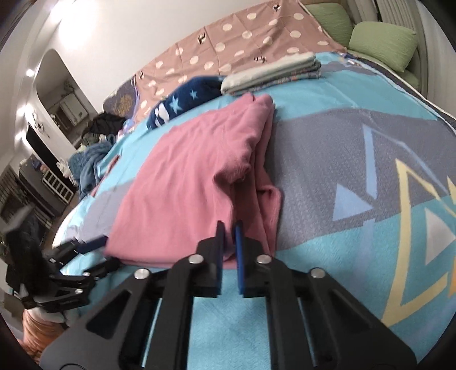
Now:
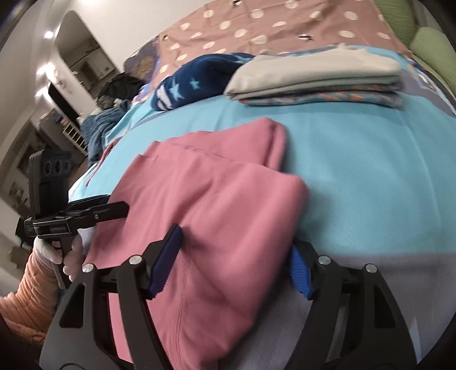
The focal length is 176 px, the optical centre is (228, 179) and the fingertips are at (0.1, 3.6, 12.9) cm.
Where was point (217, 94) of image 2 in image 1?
[208, 100]
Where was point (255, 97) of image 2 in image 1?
[238, 90]
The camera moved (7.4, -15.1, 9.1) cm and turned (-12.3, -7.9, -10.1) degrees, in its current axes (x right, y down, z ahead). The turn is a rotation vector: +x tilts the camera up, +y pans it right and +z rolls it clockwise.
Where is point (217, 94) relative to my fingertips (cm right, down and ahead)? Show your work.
In image 1: (208, 100)
Lens distortion: too large to triangulate
Depth by eye ≈ 29.1 cm
Right of the camera ≈ -1.9 cm
Down from the camera ≈ -15.5 cm
From the fingertips = (right, down, depth) − fingertips = (-1.9, -15.5, 29.1) − (0.1, 3.6, 12.9) = (-2.0, -19.1, 16.2) cm
Would the fingertips close on that exact spot? no
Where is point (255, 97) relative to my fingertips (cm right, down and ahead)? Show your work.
In image 1: (238, 90)
Lens distortion: too large to triangulate
Depth by eye ≈ 19.9 cm
Right of the camera ≈ 3.4 cm
Down from the camera ≈ -10.3 cm
From the fingertips = (right, down, depth) − fingertips = (3.4, -10.3, 19.9) − (0.1, 3.6, 12.9) = (3.3, -13.9, 7.0) cm
Would the fingertips close on that exact spot? no
